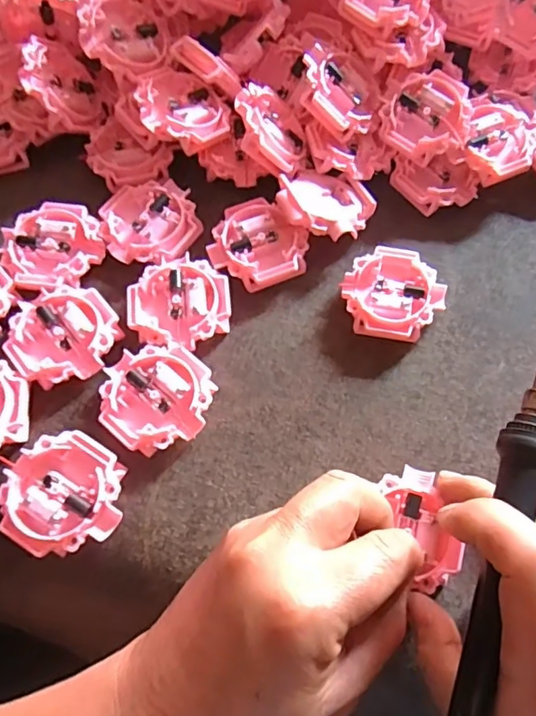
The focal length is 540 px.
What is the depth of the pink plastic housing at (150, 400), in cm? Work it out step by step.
Endpoints: (99, 390), (217, 390)
Physical span ~ 6.0 cm
Apparent span = 217 - 99 = 118 px
Distance = focal length * physical span / apparent span = 540 * 6.0 / 118 = 27.5 cm
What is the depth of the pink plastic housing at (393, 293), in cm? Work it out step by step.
Endpoints: (340, 289), (447, 289)
Physical span ~ 6.0 cm
Apparent span = 447 - 340 = 107 px
Distance = focal length * physical span / apparent span = 540 * 6.0 / 107 = 30.3 cm
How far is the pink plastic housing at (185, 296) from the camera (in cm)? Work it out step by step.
Endpoints: (126, 300), (231, 300)
Physical span ~ 5.7 cm
Apparent span = 231 - 126 = 105 px
Distance = focal length * physical span / apparent span = 540 * 5.7 / 105 = 29.3 cm
